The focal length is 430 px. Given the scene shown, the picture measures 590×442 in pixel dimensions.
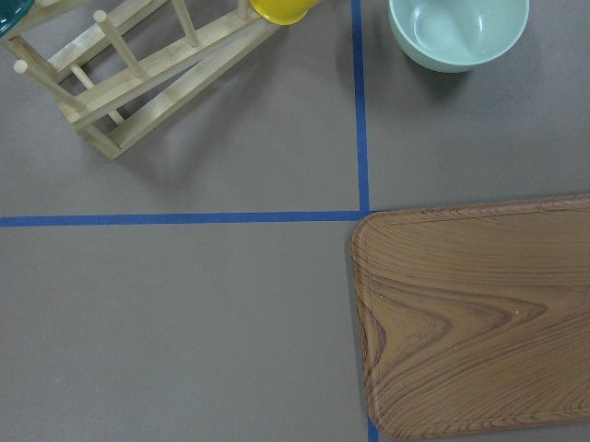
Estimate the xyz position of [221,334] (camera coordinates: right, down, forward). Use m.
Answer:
(-0.072, 0.109, 0.421)

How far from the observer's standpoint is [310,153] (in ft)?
1.458

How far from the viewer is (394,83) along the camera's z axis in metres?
0.455

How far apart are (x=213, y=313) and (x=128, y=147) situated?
0.190 m

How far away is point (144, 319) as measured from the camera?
16.61 inches

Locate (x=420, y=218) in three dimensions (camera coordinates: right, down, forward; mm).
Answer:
(124, -5, 425)

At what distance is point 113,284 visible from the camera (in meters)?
0.426

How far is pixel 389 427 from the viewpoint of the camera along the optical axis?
402 mm

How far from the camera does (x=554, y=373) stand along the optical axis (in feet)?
1.344

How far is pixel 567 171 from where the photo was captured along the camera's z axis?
1.455 feet

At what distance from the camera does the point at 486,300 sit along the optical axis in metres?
0.417

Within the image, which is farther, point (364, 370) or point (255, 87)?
point (255, 87)

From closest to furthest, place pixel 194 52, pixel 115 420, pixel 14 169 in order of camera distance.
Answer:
pixel 194 52 < pixel 115 420 < pixel 14 169

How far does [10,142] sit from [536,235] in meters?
0.543

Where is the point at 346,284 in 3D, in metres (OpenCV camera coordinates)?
(0.051, 0.061, 0.428)

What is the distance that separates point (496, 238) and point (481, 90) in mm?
159

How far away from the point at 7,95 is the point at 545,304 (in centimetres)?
58.7

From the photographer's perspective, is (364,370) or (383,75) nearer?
(364,370)

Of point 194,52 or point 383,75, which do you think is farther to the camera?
point 383,75

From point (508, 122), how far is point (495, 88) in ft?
0.129

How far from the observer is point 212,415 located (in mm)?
412

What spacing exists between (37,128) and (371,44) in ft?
1.186

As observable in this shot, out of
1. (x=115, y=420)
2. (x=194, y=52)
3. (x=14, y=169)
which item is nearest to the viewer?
(x=194, y=52)
